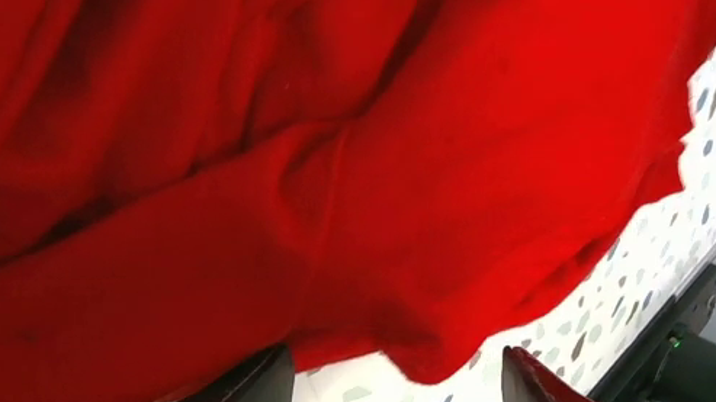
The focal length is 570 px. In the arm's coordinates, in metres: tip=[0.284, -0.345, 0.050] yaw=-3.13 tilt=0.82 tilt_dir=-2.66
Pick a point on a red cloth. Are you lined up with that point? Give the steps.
Red cloth: pixel (340, 132)
Going straight down, the gripper lands at: (380, 343)
Gap right in the picture: about -0.007 m
Gap up in the picture: about 0.058 m
Picture right, in the arm's axes = (cos(yaw), sin(yaw)) = (cos(-3.13), sin(-3.13)) = (-1.000, -0.012)
Picture up, in the arm's axes = (-sin(yaw), cos(yaw)) = (0.012, -1.000)
Move = gap right * picture right + gap up * picture up = -0.007 * (-1.000, -0.012) + 0.058 * (0.012, -1.000) = (0.008, -0.058) m
Target = tip + move = (0.284, -0.345) + (0.008, -0.058) = (0.292, -0.403) m
Distance to move = sqrt(0.008^2 + (-0.058)^2) = 0.059 m
Lined up (within 0.02 m)? 0.059 >= 0.02, so no
